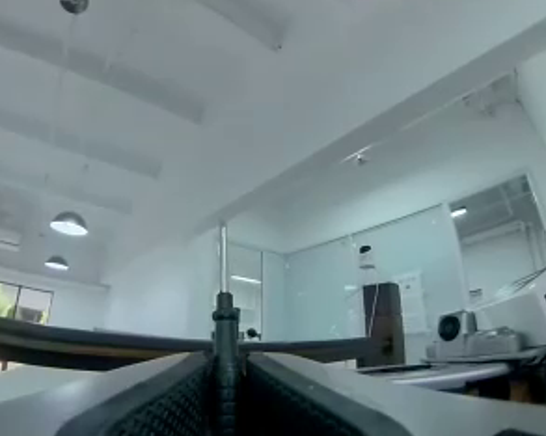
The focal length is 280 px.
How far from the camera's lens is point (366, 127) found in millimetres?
2017

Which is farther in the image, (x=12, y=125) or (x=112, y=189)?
(x=112, y=189)

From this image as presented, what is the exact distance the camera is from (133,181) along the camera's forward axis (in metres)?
5.176

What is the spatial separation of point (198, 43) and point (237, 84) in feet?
2.598

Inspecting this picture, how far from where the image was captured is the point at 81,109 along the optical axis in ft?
11.495

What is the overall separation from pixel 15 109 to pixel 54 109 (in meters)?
0.871

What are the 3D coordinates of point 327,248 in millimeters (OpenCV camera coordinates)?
(933, 526, 4863)

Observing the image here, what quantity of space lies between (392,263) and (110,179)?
17.307 feet

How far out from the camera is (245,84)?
3.520m

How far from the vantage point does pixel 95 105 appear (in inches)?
138.16

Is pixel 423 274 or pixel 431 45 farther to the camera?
pixel 423 274

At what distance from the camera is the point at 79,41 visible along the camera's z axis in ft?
8.418

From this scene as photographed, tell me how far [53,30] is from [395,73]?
11.996 feet

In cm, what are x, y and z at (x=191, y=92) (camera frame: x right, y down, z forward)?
(-110.5, -178.0, 363.2)

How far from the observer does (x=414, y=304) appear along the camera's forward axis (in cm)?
356.9

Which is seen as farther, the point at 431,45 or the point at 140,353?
the point at 431,45

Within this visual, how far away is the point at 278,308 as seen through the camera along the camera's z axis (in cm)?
513.0

